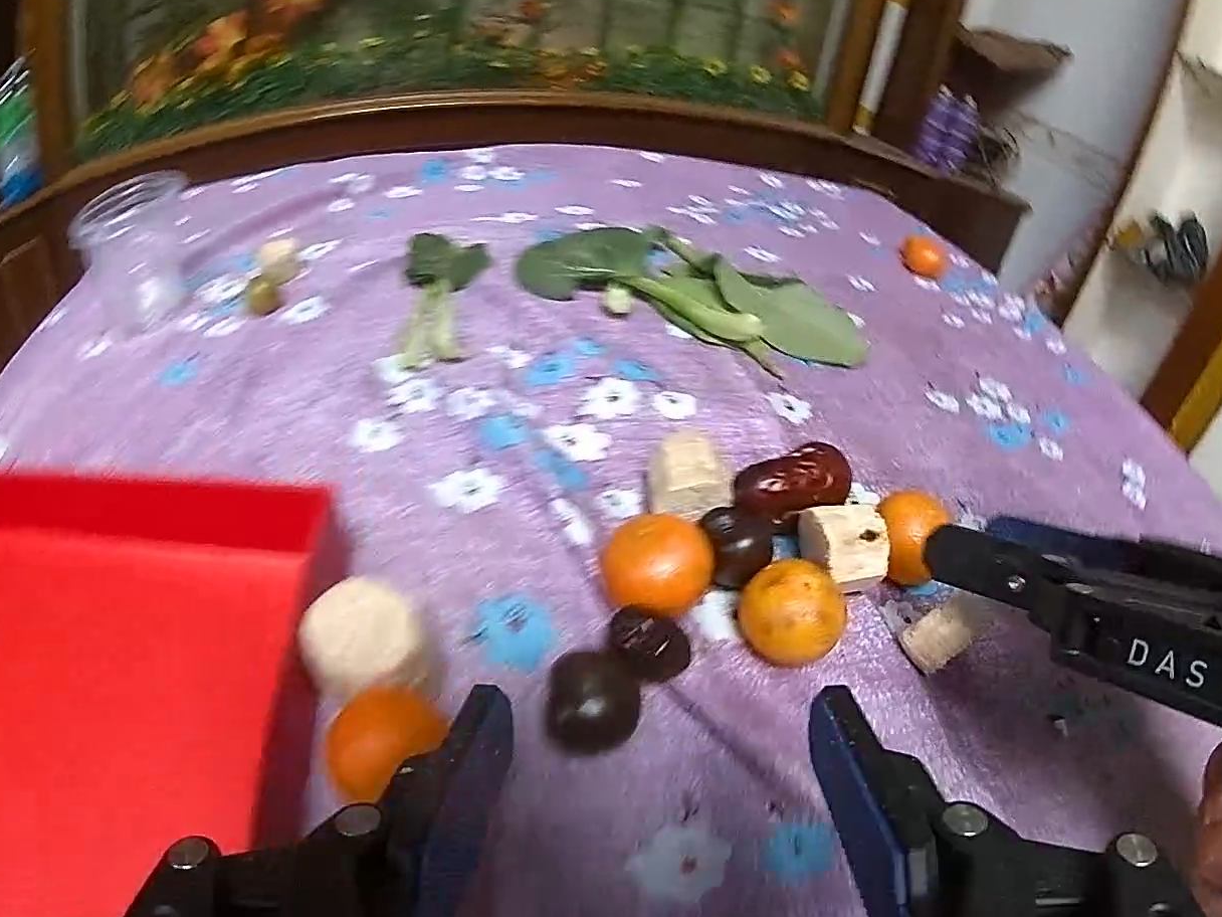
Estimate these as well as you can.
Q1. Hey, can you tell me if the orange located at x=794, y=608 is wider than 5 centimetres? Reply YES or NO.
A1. NO.

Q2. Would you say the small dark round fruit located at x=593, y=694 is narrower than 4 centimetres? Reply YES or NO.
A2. YES.

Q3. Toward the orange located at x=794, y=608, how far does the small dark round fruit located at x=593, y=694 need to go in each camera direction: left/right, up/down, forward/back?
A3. Right by 5.6 centimetres, up by 1.9 centimetres, forward by 2.4 centimetres.

